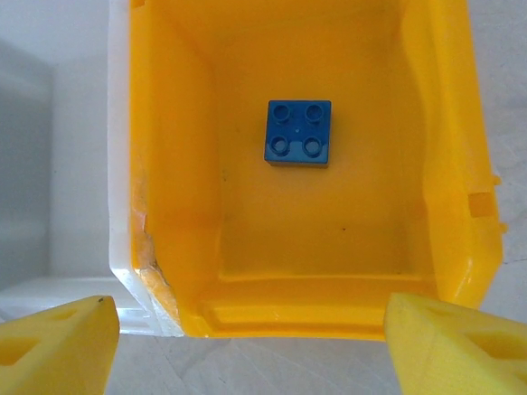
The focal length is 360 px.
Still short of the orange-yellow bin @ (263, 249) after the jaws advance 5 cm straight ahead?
Yes
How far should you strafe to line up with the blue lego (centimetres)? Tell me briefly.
Close to 2.5 cm to the right.
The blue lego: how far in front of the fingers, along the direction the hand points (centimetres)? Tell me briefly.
10.4 cm forward.
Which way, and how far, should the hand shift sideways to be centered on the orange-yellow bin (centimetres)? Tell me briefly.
Maybe 0.8 cm to the right.
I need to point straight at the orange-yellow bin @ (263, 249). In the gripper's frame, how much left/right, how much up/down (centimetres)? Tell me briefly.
Move 0.8 cm to the right and 4.8 cm down.
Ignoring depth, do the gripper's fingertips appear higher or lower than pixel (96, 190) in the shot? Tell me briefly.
In the shot, the gripper's fingertips appear lower than pixel (96, 190).
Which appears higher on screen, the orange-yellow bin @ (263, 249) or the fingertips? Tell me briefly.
In the picture, the orange-yellow bin @ (263, 249) appears higher than the fingertips.
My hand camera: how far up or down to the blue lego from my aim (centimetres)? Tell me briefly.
Looks like 1.9 cm up.
